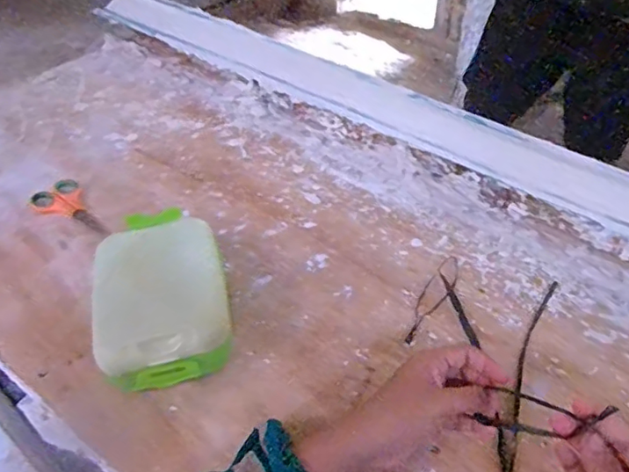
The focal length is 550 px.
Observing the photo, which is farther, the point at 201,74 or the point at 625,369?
the point at 201,74

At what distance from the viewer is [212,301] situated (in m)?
0.485

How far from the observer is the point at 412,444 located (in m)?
0.410

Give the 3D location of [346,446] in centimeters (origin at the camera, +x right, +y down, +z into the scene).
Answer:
(2.4, 15.6, 40.8)

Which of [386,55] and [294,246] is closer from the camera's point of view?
[294,246]

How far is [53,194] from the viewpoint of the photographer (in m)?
0.676

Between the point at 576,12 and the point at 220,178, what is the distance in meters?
0.789

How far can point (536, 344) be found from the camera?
0.530 metres

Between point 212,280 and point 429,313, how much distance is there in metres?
0.218

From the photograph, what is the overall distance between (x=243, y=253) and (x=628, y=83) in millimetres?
915

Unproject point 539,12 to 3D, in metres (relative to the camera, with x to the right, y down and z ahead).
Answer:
(0.440, -0.436, 1.079)

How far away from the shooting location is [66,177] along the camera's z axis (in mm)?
706

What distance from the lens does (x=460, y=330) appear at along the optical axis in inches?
21.20

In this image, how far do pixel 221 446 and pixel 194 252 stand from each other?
0.575 ft

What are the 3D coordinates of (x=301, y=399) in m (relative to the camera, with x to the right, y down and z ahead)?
(-0.011, 0.144, 0.486)

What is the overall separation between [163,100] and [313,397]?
53.7 centimetres

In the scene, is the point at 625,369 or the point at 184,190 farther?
the point at 184,190

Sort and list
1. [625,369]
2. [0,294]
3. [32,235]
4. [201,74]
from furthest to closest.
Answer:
[201,74]
[32,235]
[0,294]
[625,369]

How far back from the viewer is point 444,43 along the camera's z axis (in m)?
2.514

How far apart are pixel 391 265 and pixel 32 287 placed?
1.231 feet

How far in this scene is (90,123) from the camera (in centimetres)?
79.3

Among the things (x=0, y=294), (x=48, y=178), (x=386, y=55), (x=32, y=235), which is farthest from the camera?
(x=386, y=55)

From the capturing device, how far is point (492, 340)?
0.528 m
